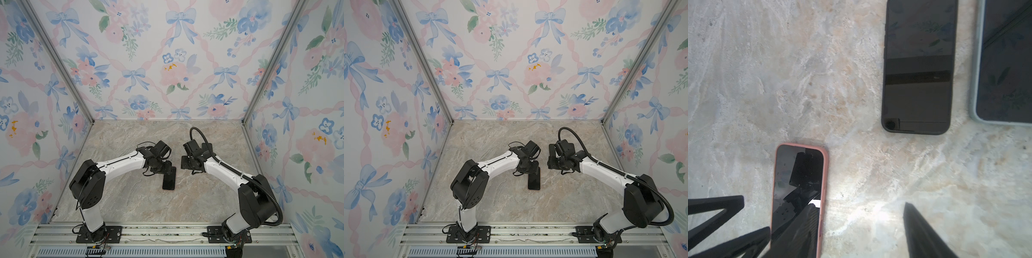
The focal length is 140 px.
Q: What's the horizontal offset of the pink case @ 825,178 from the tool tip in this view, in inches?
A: The lateral offset of the pink case @ 825,178 from the gripper fingertips is 1.7 inches left.
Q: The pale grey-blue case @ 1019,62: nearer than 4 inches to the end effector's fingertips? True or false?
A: false
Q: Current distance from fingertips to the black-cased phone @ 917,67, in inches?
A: Right now, the black-cased phone @ 917,67 is 5.8 inches from the gripper tips.
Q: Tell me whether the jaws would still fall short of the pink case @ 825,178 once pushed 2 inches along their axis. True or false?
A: true
